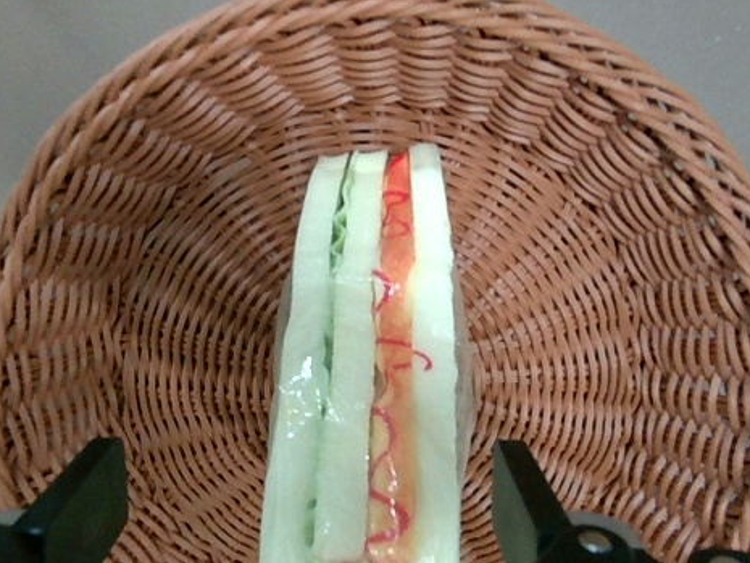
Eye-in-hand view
Splitting the photo down the middle, which half would be wrong to throw away if the part of the reddish-brown wicker basket at pixel <615, 257> is needed, right or left?

right

Suppose the lens faces north horizontally: is the reddish-brown wicker basket at pixel <615, 257> more to the west or east of the image centre?

east

